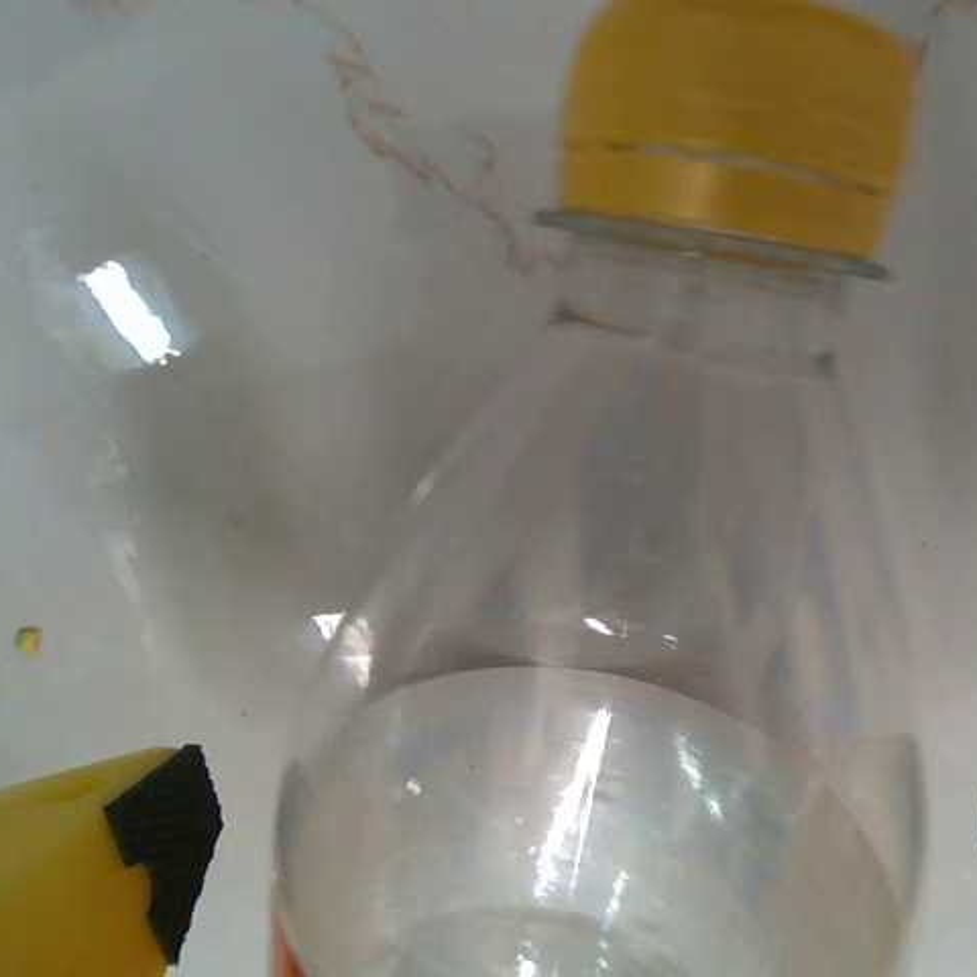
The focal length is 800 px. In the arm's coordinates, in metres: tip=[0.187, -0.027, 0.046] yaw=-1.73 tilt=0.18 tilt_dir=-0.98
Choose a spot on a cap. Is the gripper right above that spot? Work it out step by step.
Cap: at (731, 117)
Going straight down, the gripper lands at: (566, 651)
Error right in the picture ≈ 0.020 m
Error up in the picture ≈ 0.073 m
Picture right, in the arm's axes = (cos(yaw), sin(yaw)) = (cos(-1.73), sin(-1.73)) = (-0.159, -0.987)
Picture up, in the arm's axes = (-sin(yaw), cos(yaw)) = (0.987, -0.159)
Move = error right × picture right + error up × picture up = 0.020 × (-0.159, -0.987) + 0.073 × (0.987, -0.159) = (0.069, -0.031) m
Goal = tip + move = (0.187, -0.027) + (0.069, -0.031) = (0.256, -0.058) m
Distance to move = √(0.069² + (-0.031)²) = 0.076 m
Lined up (within 0.02 m)? 0.076 ≥ 0.02, so no
